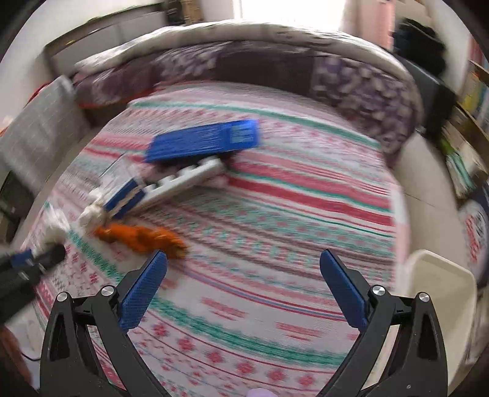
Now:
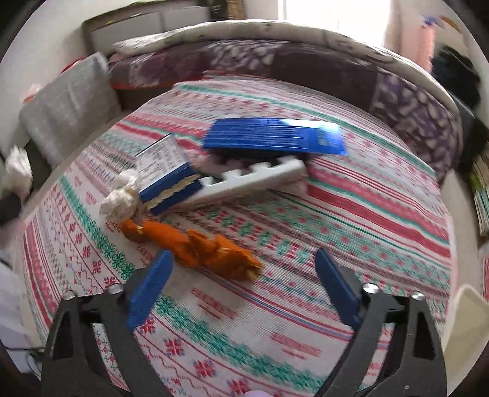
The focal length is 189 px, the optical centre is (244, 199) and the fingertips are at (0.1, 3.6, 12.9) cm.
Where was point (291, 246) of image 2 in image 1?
[213, 229]
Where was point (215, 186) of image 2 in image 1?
[155, 191]
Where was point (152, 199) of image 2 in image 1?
[113, 208]
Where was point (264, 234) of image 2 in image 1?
[193, 222]
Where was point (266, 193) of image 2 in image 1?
[194, 190]
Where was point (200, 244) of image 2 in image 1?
[145, 235]
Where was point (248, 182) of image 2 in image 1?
[176, 184]
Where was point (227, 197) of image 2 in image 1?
[165, 198]
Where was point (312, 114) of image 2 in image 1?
[242, 112]
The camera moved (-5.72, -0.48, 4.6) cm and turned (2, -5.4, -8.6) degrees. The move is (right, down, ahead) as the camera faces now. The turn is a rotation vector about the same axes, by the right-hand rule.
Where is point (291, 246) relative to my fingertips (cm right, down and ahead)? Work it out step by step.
Same point in image 1: (213, 229)
Lens distortion: small
With the camera's turn undone = (213, 229) rotated by (-2, 5.4, 8.6) degrees = (226, 232)
Parallax in x = 226 − 291 = -65 px
Pixels from centre = 226 − 244 = -18 px
Depth = (focal length × move right − pixels from centre × move ahead) ÷ parallax = (189 × (-5.72) − (-18) × 4.6) ÷ (-65) = (-1081.08 − (-82.8)) ÷ (-65) = -998.28 ÷ (-65) = 15.4 cm
Right of the camera ≈ 4.0 cm
Down from the camera ≈ 4.0 cm
Offset = (right, down, depth) − fingertips = (4.0, 4.0, 15.4) − (0.1, 3.6, 12.9) = (3.9, 0.4, 2.5) cm
Would closing now pinch that exact spot? no
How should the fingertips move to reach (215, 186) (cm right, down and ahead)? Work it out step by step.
Same point in image 1: (155, 191)
Lens distortion: too large to triangulate
Depth ≈ 16.7 cm
Right of the camera = (x − centre x) × depth ÷ focal length = (215 − 244) × 16.7 ÷ 189 = -2.6 cm
Down from the camera = (y − centre y) × depth ÷ focal length = (186 − 199) × 16.7 ÷ 189 = -1.1 cm
Offset = (right, down, depth) − fingertips = (-2.6, -1.1, 16.7) − (0.1, 3.6, 12.9) = (-2.7, -4.7, 3.8) cm
Would closing now pinch that exact spot? no
